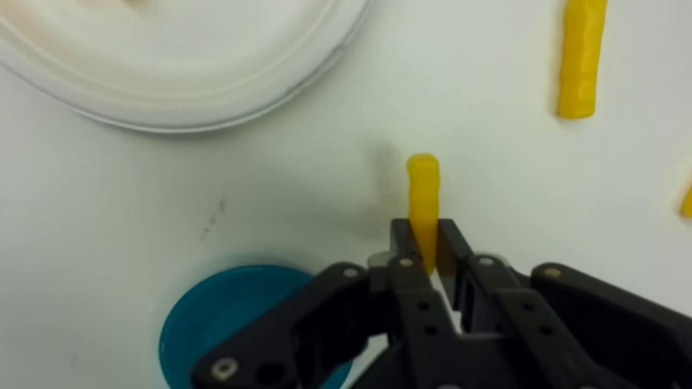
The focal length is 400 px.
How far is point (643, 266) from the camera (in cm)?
22.0
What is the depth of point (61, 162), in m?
0.17
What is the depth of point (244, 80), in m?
0.16
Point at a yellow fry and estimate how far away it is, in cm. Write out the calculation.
Pixel: (424, 189)
Edge pixels: (408, 214), (438, 213)
Apparent size = √((438 - 408)² + (214 - 213)²) = 30 px
Real size ≈ 1.2 cm
Distance from the camera = focal length × real size / apparent size = 400 × 1.2 / 30 = 16.0 cm
